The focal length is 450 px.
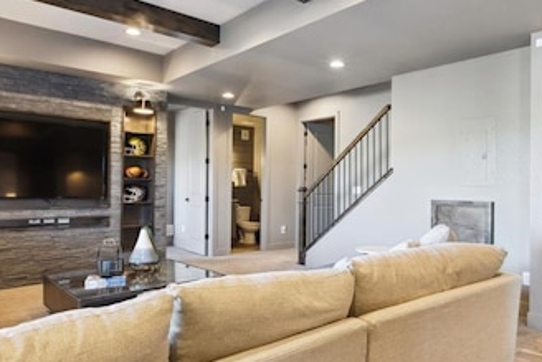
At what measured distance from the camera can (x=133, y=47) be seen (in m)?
5.62

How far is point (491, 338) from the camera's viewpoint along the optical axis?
245 centimetres

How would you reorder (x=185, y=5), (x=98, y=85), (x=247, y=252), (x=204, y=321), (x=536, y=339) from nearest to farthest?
(x=204, y=321), (x=536, y=339), (x=185, y=5), (x=98, y=85), (x=247, y=252)

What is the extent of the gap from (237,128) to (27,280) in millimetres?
4892

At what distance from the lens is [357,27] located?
364 centimetres

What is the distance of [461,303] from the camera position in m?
2.21

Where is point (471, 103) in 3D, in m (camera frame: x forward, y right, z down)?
(4.49, 2.12, -0.82)

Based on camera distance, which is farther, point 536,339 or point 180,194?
point 180,194

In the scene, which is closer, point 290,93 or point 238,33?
point 238,33

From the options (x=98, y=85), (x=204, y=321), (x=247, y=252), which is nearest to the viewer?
(x=204, y=321)

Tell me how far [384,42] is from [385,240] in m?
2.48

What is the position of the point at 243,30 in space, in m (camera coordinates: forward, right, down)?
(4.39, -0.24, -1.46)

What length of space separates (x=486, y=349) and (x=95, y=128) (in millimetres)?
5026

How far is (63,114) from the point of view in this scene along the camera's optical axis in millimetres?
5593

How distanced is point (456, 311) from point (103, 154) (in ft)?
15.9

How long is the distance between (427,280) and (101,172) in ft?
15.5

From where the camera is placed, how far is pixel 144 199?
6347mm

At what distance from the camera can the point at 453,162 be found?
184 inches

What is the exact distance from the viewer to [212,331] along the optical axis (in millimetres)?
1471

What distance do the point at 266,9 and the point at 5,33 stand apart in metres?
2.76

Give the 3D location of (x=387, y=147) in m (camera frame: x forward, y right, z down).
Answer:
(6.15, 1.67, -0.47)

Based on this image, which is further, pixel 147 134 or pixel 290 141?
pixel 290 141

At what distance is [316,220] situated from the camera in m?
7.10
